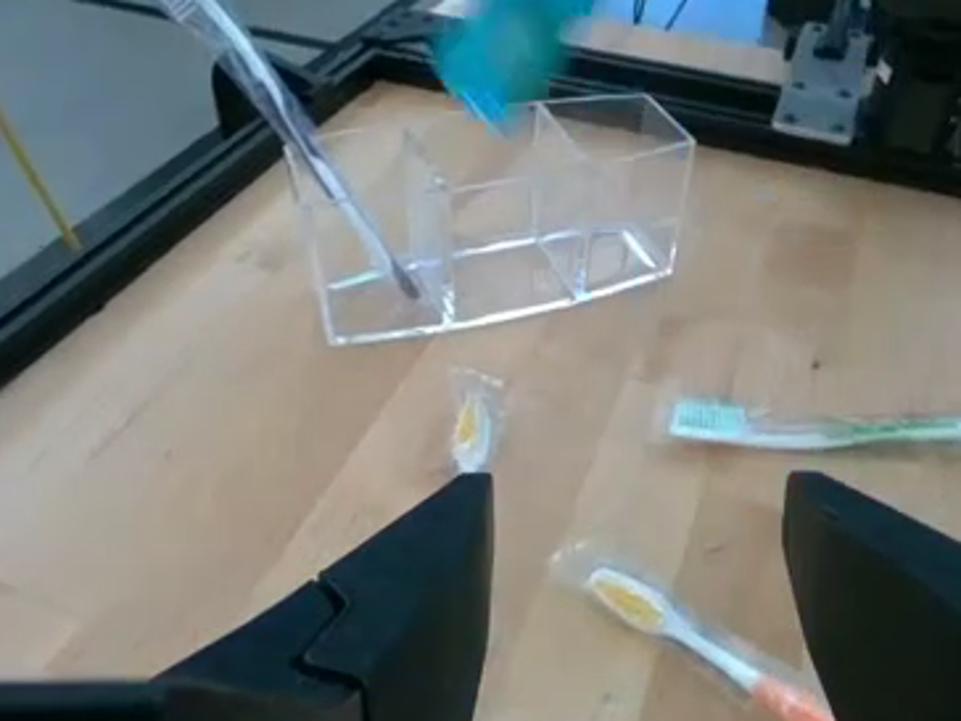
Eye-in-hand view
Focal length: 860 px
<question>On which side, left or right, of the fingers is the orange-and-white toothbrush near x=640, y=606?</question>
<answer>Right, judging by the image.</answer>
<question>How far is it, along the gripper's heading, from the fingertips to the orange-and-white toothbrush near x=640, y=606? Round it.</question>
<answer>15 centimetres from the fingertips.</answer>
